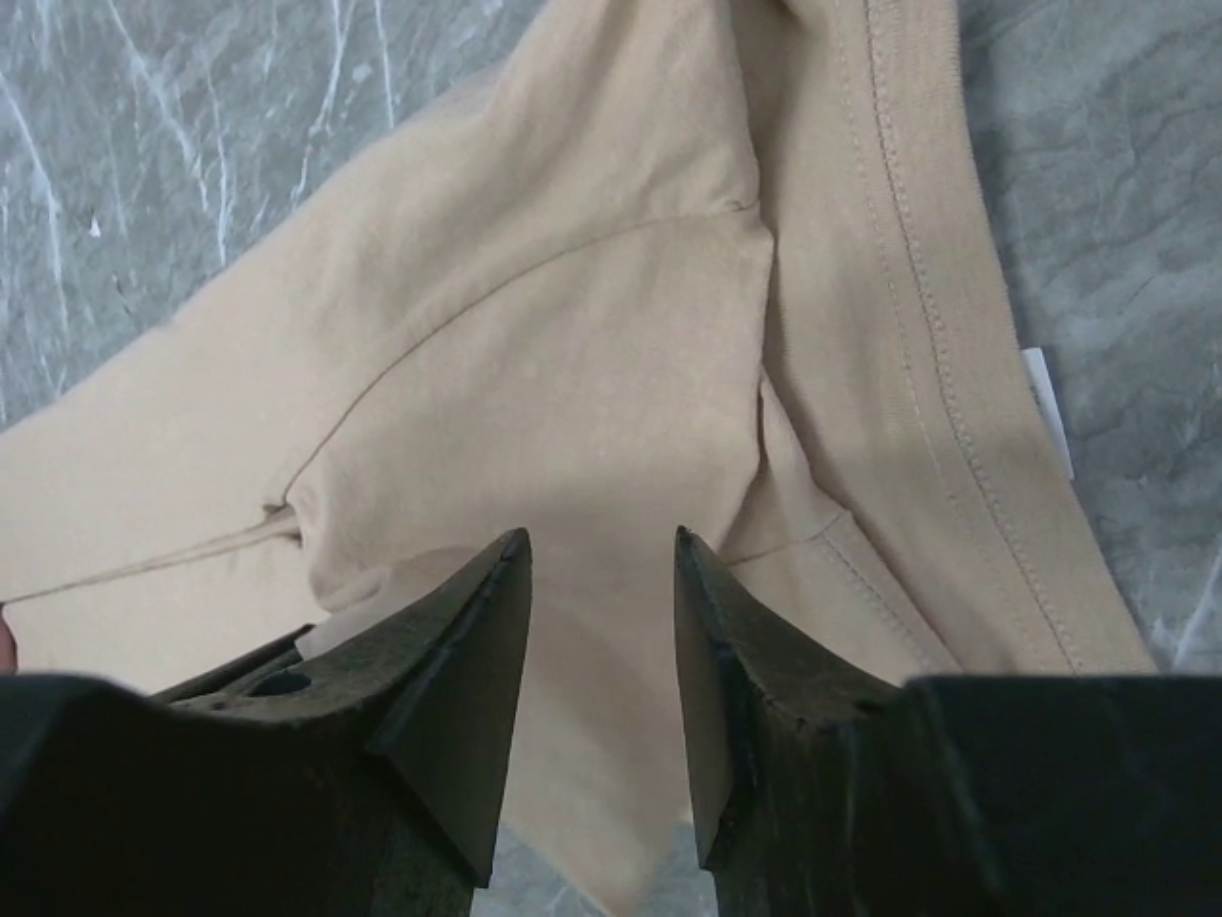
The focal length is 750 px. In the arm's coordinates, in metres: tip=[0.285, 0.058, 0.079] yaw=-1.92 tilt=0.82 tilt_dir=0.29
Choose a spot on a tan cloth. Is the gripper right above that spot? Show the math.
Tan cloth: pixel (669, 276)
Where the gripper would land: (746, 470)
Error right in the image ≈ -0.023 m
Error up in the image ≈ 0.052 m
Image right, in the arm's axes = (cos(yaw), sin(yaw)) = (cos(-1.92), sin(-1.92)) = (-0.342, -0.940)
Image up, in the arm's axes = (-sin(yaw), cos(yaw)) = (0.940, -0.342)
Move = error right × image right + error up × image up = -0.023 × (-0.342, -0.940) + 0.052 × (0.940, -0.342) = (0.057, 0.004) m
Goal = tip + move = (0.285, 0.058) + (0.057, 0.004) = (0.342, 0.062) m
Length of the move = √(0.057² + 0.004²) = 0.057 m
Lined up (within 0.02 m)? 0.057 ≥ 0.02, so no
